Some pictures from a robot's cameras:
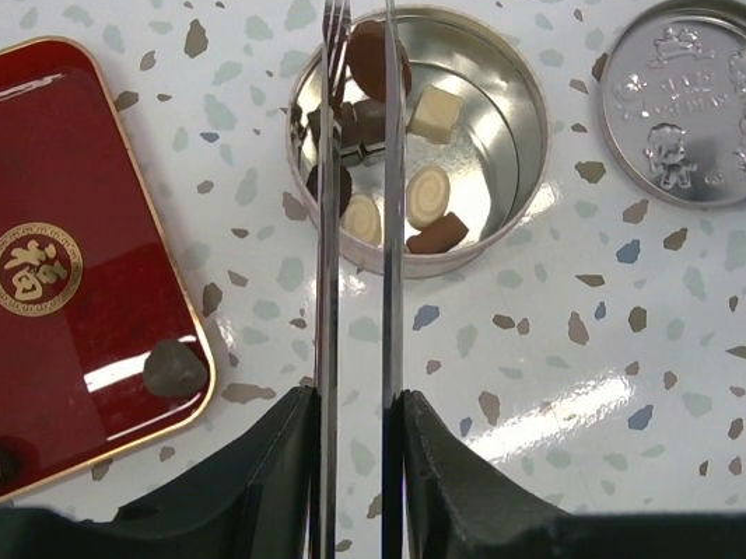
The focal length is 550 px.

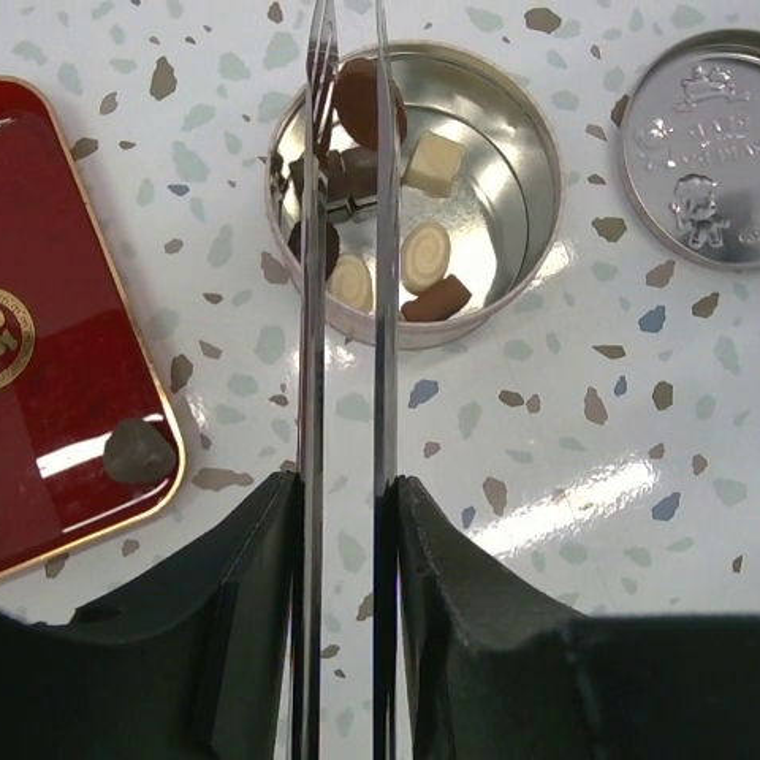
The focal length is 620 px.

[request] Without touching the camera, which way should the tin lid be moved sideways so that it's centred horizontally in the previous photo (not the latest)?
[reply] left
